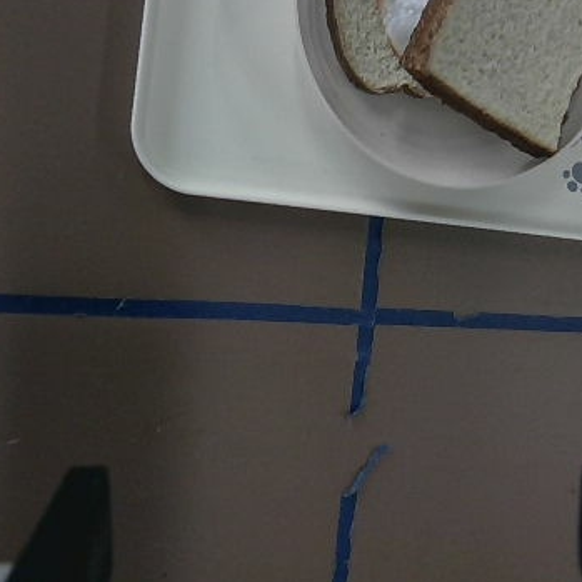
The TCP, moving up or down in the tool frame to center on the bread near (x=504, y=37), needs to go 11.8 cm up.
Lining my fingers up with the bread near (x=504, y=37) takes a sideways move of 10.2 cm right.
